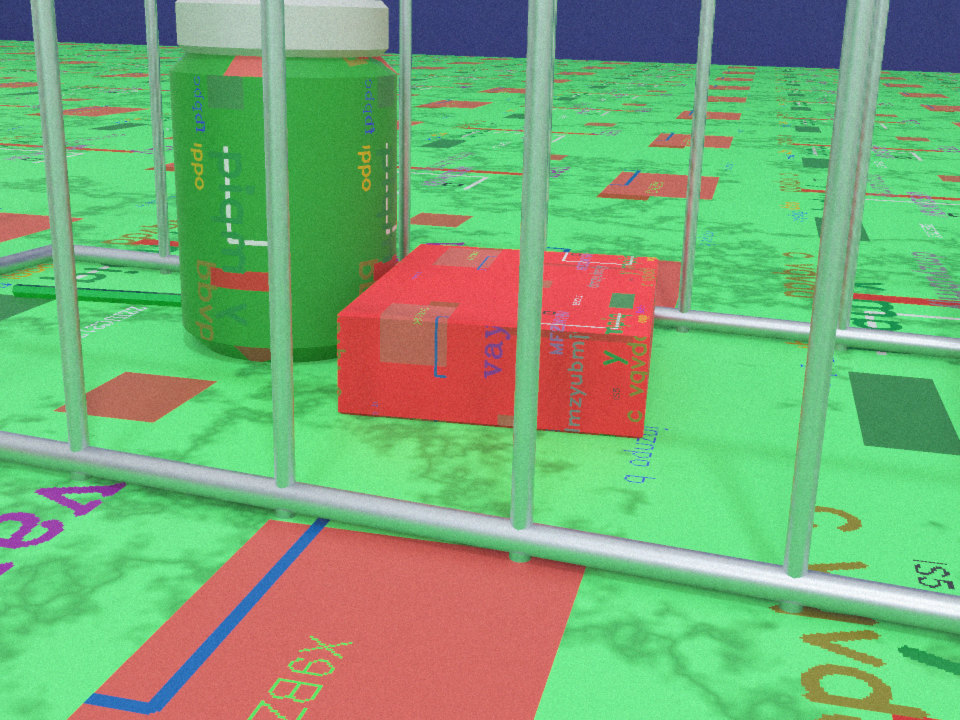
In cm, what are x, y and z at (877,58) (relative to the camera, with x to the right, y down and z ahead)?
(11.4, -8.6, 32.5)

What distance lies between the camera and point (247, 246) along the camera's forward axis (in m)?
0.308

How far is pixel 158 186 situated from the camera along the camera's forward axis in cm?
41.7

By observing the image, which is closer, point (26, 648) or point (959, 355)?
point (26, 648)

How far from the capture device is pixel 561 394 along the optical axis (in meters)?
0.271

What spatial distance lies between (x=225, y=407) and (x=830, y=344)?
0.528ft

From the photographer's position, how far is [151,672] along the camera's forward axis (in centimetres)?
17.1

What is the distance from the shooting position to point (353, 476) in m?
0.245

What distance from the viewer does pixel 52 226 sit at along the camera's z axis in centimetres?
22.4

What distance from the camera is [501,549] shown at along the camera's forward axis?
0.685 ft

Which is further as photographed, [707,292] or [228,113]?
[707,292]

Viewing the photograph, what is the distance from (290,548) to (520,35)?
105.52 inches

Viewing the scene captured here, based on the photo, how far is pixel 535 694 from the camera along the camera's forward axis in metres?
0.168

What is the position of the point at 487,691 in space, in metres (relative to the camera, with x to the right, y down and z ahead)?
(0.001, 0.049, 0.169)

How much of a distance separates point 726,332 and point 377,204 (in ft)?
0.394

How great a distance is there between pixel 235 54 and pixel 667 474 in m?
0.157

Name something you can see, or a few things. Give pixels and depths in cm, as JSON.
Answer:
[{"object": "box", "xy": [466, 340], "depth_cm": 27.1}]

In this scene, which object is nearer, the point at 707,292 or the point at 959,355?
the point at 959,355
